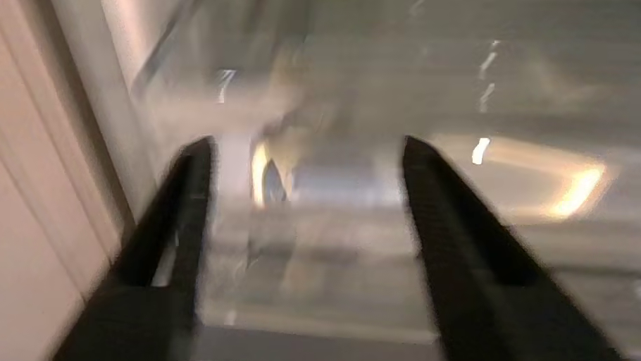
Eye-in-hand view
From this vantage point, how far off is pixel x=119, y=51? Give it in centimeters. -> 23.6 cm.
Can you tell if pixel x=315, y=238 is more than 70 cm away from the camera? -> No.
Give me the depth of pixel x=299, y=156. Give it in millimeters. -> 307 mm.
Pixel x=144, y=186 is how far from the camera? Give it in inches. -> 12.2 in.
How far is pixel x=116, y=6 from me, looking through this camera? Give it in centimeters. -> 21.9 cm.
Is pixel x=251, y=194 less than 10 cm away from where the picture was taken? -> No.
